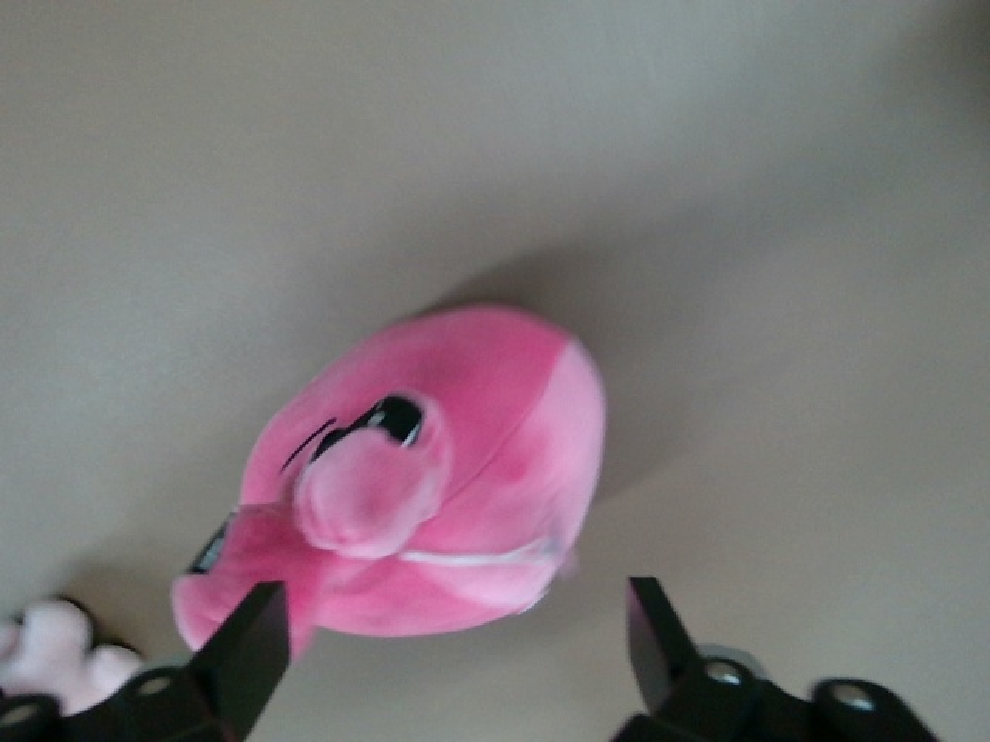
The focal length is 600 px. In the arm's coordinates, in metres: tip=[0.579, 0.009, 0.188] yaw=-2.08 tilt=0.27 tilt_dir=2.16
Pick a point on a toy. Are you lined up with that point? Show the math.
Toy: pixel (418, 490)
Where the gripper would land: (489, 474)
Error right in the image ≈ -0.021 m
Error up in the image ≈ 0.005 m (measured parallel to the ground, though from here the point appears below the landing spot)
Image right, in the arm's axes = (cos(yaw), sin(yaw)) = (cos(-2.08), sin(-2.08)) = (-0.487, -0.873)
Image up, in the arm's axes = (-sin(yaw), cos(yaw)) = (0.873, -0.487)
Move = error right * image right + error up * image up = -0.021 * (-0.487, -0.873) + 0.005 * (0.873, -0.487) = (0.015, 0.016) m
Target = tip + move = (0.579, 0.009) + (0.015, 0.016) = (0.594, 0.025) m
Distance to move = sqrt(0.015^2 + 0.016^2) = 0.022 m
Lined up (within 0.02 m)? 0.022 >= 0.02, so no
